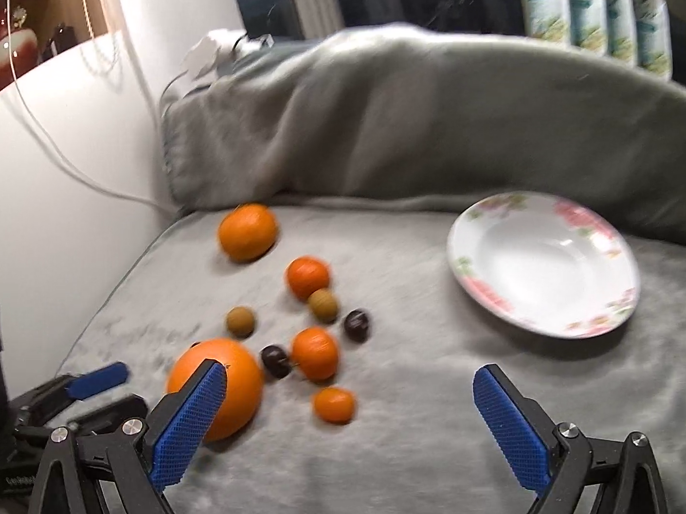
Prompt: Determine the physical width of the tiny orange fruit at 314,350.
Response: Roughly 3.2 cm

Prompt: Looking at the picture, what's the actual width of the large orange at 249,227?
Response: Roughly 7.0 cm

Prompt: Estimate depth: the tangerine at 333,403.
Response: Roughly 18.3 cm

